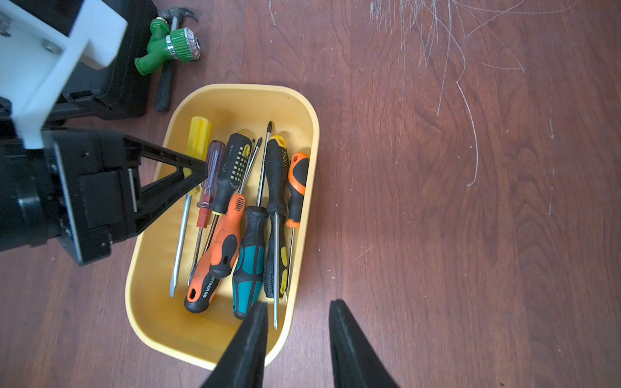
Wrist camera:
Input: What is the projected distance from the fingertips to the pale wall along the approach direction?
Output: I don't see any pale wall in this image.
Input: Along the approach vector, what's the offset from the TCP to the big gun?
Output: I don't see the big gun anywhere in the frame.
